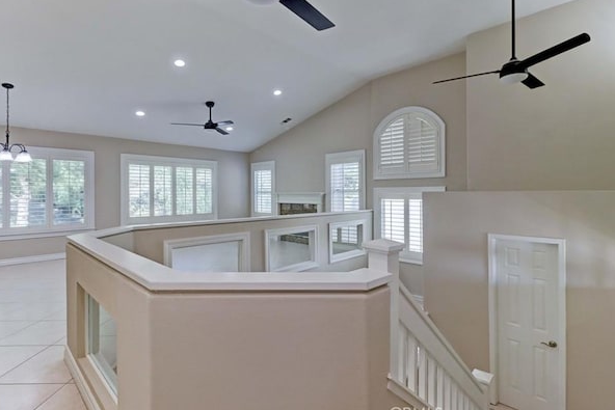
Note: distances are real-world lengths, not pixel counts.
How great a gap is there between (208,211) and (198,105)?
131 inches

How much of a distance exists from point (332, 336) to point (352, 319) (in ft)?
0.33

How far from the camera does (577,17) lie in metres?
4.13

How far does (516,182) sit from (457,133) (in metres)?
1.30

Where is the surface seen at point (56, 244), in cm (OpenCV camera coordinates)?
(-509, 79, 638)

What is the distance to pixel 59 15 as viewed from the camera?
3672mm

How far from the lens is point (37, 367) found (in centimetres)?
246

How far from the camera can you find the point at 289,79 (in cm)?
594

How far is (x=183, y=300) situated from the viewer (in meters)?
1.19

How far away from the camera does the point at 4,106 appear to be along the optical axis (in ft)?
17.3

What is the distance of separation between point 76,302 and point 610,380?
5.12 meters

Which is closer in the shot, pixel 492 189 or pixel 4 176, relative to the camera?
pixel 492 189

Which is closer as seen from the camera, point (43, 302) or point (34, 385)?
point (34, 385)

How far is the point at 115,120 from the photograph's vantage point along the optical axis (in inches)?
251

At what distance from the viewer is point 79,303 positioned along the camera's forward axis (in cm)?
228

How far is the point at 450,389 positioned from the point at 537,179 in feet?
12.2

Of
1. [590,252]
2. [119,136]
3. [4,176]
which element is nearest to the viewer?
[590,252]

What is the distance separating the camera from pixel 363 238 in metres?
6.37

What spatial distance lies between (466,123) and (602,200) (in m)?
2.22

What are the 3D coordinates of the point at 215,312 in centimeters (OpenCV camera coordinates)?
(-34, 40, 118)

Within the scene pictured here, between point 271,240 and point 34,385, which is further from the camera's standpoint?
point 271,240

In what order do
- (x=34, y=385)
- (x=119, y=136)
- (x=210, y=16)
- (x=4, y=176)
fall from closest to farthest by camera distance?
(x=34, y=385), (x=210, y=16), (x=4, y=176), (x=119, y=136)

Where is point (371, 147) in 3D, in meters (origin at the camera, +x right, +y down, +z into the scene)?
(1.34, -1.21, 6.65)
